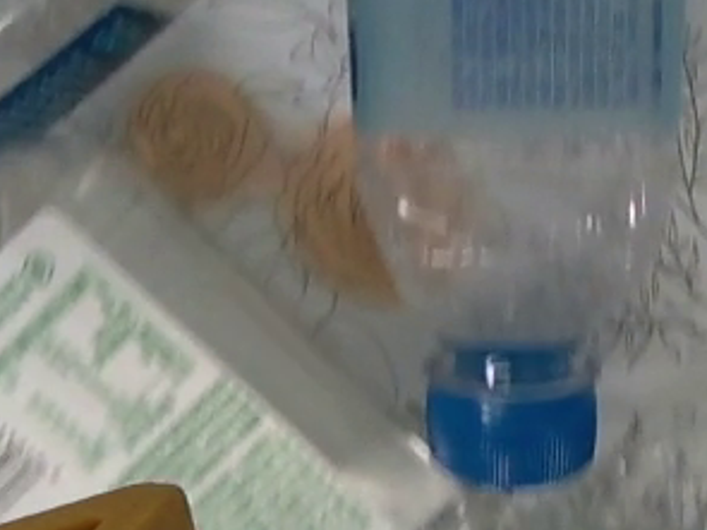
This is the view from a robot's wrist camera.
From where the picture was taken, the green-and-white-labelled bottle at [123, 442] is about 175 mm away.
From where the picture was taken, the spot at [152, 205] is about 181 mm away.
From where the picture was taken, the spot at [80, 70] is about 170 mm away.
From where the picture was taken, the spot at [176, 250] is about 177 mm away.
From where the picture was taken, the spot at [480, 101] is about 144 mm away.
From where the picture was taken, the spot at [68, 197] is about 170 mm away.
